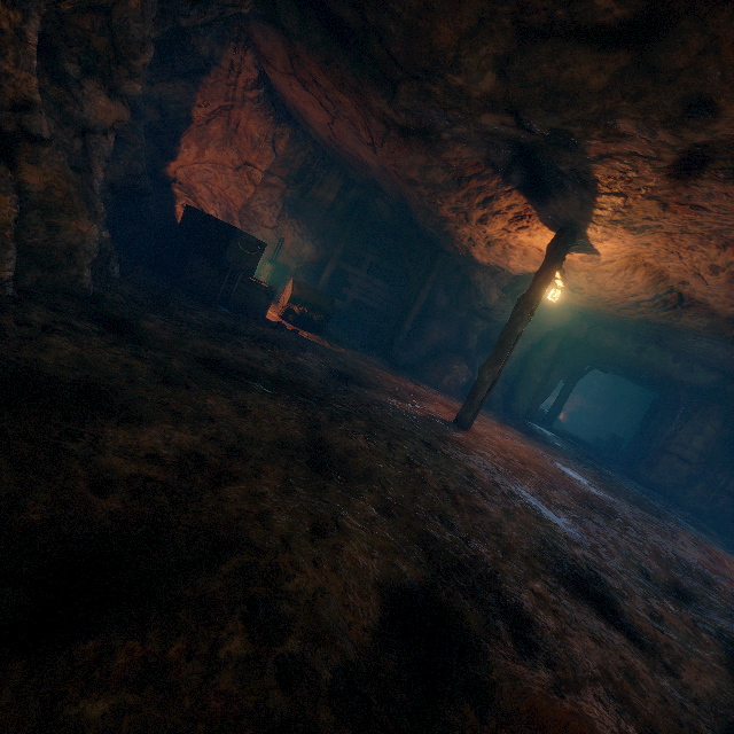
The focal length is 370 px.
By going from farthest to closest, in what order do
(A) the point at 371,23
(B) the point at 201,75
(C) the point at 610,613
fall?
(B) the point at 201,75 > (A) the point at 371,23 > (C) the point at 610,613

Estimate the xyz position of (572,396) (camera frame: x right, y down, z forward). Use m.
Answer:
(13.89, 1.97, 24.77)

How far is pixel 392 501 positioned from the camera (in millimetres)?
3184

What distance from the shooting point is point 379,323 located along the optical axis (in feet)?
45.3

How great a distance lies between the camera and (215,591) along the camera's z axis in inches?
59.6

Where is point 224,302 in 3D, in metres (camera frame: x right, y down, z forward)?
(-3.35, -1.52, 8.62)

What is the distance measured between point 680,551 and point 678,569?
1217 mm

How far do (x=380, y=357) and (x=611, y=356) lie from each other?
1170cm

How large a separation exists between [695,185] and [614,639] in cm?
567

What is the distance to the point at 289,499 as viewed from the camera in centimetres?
250

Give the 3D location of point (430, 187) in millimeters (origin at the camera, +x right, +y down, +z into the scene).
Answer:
(1421, -4008, 8195)

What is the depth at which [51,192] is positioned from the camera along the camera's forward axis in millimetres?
4035

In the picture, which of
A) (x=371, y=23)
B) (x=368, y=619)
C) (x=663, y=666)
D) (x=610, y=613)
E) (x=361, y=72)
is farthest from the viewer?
(x=361, y=72)

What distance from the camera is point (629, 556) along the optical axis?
16.3ft

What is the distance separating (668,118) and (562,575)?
478cm

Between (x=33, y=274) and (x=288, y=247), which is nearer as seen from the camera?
(x=33, y=274)

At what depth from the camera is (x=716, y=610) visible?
15.2 feet

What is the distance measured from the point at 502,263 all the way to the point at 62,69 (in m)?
10.4

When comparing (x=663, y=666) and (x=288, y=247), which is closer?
(x=663, y=666)

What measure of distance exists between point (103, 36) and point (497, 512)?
7.45 metres

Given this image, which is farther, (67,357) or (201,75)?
(201,75)

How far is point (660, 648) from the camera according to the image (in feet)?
10.2

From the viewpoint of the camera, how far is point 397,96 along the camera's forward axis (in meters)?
5.72
